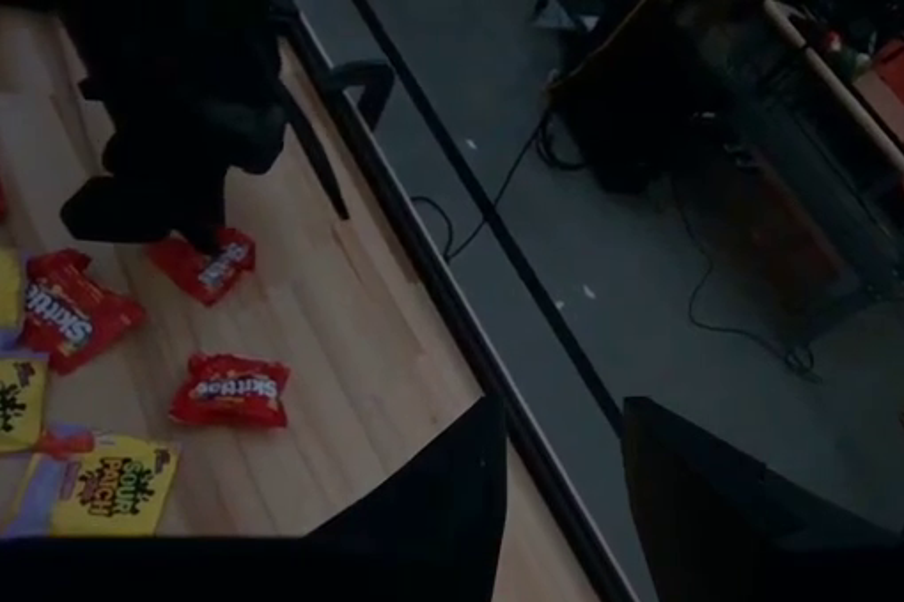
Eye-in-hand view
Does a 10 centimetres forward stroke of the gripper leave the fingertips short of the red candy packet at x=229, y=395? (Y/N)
Y
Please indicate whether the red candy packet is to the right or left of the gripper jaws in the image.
Left
